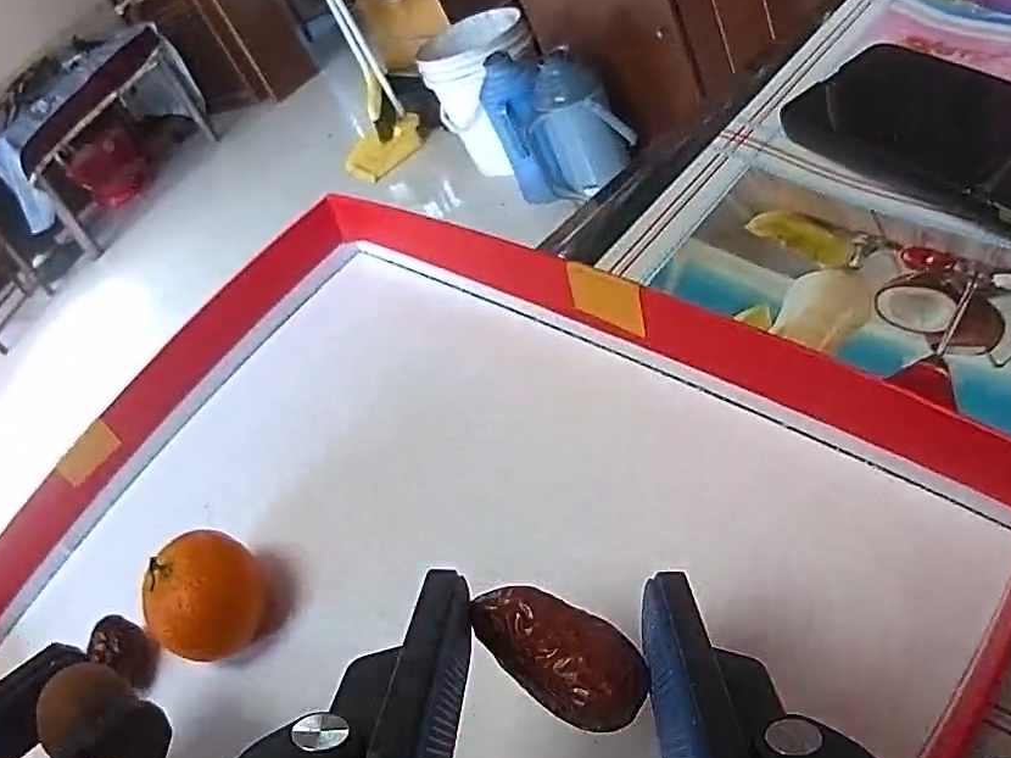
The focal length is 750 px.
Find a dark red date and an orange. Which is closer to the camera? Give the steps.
Dark red date: at (584, 672), depth: about 11.3 cm
Orange: at (204, 595), depth: about 16.7 cm
Compare the depths: 11.3 < 16.7
Closer: dark red date
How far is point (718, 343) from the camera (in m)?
0.18
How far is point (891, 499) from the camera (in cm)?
15.7
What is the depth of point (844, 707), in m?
0.13
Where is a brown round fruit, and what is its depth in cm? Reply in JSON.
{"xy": [76, 694], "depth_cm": 12.8}
